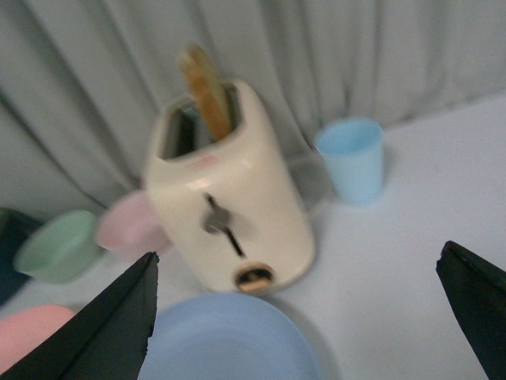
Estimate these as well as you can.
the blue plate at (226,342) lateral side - Left.
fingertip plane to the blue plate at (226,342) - 0.15 metres.
